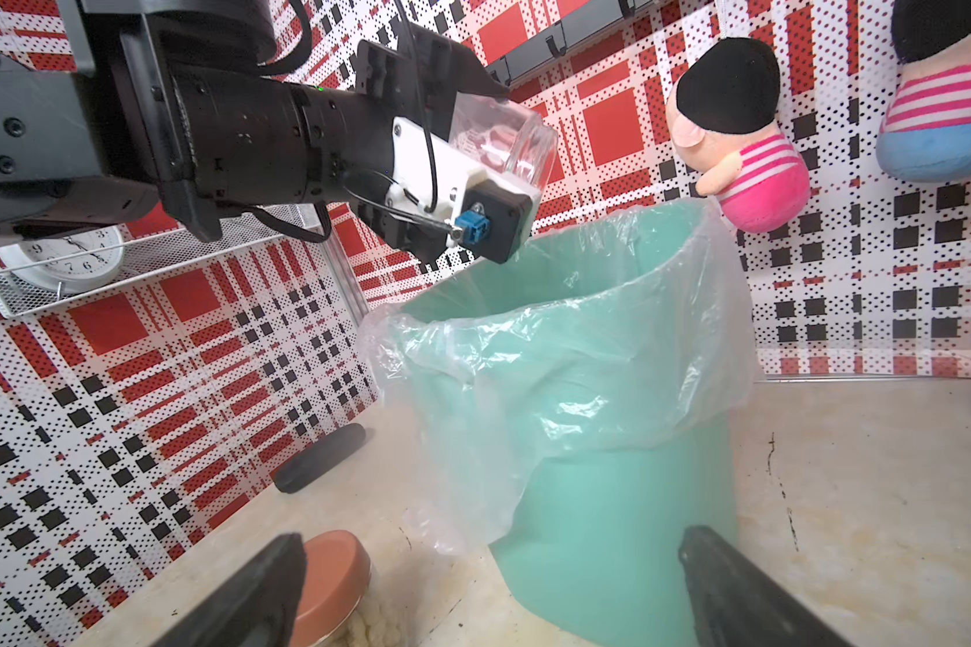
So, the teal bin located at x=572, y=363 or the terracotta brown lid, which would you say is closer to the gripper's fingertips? the teal bin
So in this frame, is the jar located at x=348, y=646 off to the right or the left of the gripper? left
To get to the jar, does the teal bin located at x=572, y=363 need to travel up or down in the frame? down
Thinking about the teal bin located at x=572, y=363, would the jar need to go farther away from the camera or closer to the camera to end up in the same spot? closer
